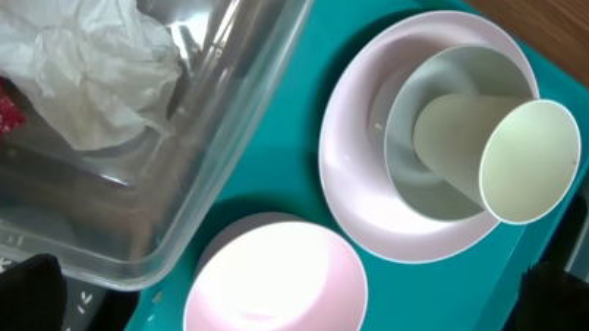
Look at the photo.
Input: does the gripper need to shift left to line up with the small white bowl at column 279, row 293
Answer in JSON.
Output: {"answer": true}
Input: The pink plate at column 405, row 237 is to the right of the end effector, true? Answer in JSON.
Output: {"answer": true}
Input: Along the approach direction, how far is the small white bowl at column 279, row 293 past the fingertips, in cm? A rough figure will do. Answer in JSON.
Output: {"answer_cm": 18}
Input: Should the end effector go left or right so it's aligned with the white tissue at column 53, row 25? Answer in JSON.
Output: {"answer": "left"}
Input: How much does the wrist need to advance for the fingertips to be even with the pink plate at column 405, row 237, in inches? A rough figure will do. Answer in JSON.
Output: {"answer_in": 8}
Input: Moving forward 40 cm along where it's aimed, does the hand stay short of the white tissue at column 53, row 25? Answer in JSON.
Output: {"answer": false}
